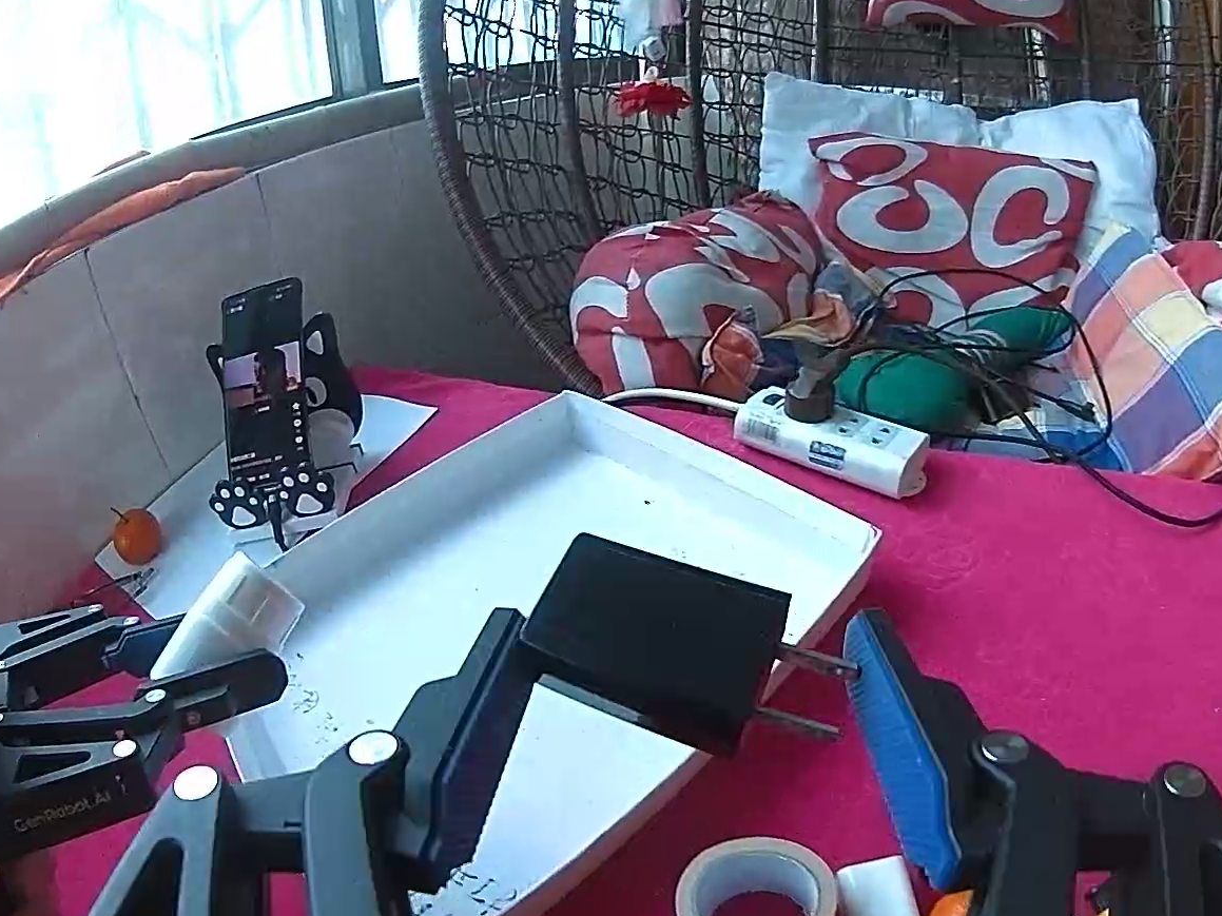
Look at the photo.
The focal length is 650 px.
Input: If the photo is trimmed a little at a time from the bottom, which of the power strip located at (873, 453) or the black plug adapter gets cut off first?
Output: the black plug adapter
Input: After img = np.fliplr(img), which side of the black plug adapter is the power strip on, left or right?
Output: left
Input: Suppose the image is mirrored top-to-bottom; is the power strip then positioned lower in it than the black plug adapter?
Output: yes
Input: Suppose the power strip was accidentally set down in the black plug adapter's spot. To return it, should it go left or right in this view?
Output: right
